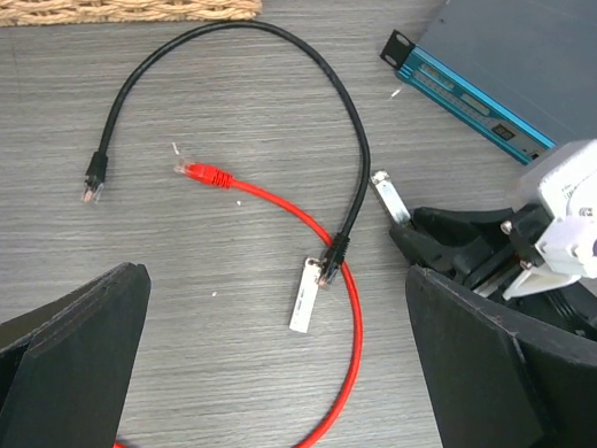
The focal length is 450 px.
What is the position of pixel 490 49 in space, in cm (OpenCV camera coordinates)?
(14.7, -13.3, 34.4)

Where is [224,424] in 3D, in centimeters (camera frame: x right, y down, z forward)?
(-5.4, 14.6, 32.7)

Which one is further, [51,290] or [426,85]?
[426,85]

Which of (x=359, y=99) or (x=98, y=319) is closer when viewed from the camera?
(x=98, y=319)

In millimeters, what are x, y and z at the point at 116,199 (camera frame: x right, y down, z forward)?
(-141, -19, 344)

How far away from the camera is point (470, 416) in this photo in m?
0.101

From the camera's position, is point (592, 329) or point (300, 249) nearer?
point (592, 329)

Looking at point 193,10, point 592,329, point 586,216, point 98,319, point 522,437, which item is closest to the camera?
point 522,437

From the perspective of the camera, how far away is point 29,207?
1.106 feet

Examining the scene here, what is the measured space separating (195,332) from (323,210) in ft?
0.440

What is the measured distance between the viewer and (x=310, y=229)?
354mm

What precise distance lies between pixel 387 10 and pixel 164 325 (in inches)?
12.56

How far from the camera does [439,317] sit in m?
0.120

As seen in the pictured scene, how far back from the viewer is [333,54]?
1.239 feet

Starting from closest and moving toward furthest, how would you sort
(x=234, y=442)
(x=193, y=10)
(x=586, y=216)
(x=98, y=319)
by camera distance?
(x=98, y=319)
(x=586, y=216)
(x=234, y=442)
(x=193, y=10)

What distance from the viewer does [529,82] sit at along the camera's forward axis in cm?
34.3

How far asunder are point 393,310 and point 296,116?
172 mm

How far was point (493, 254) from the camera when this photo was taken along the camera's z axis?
0.835ft

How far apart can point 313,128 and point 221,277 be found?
14.0 cm

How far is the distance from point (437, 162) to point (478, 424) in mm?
300

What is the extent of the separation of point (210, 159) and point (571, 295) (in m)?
0.259

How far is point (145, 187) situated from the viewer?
0.347 metres

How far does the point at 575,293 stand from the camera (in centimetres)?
24.9
